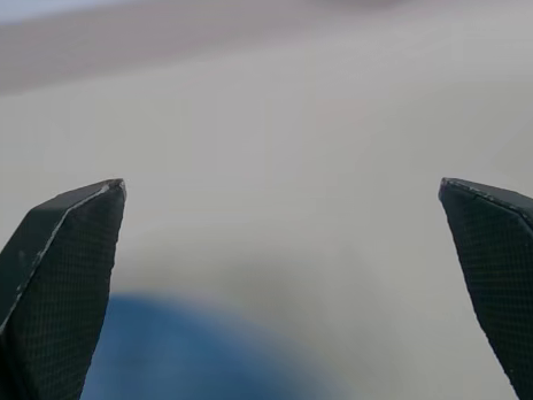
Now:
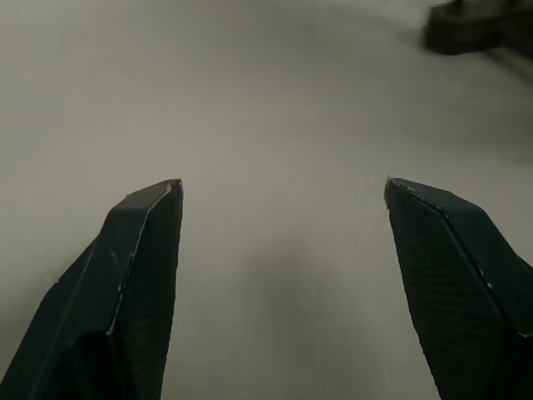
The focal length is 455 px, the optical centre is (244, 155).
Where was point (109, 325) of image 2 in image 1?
on the gripper
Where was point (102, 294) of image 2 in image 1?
on the gripper
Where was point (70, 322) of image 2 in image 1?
on the gripper
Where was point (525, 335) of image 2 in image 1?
on the gripper
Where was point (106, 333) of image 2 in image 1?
on the gripper
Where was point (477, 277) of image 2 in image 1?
on the gripper
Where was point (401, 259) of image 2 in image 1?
on the gripper
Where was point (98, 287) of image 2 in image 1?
on the gripper
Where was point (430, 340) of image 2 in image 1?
on the gripper
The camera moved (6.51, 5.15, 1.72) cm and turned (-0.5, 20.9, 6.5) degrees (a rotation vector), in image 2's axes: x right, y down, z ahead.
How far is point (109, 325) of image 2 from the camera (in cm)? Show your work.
In image 1: it moves with the camera, so can't triangulate
Estimated depth ≈ 5.9 cm
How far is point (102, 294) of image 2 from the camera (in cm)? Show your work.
In image 1: it moves with the camera, so can't triangulate
Estimated depth ≈ 6.3 cm
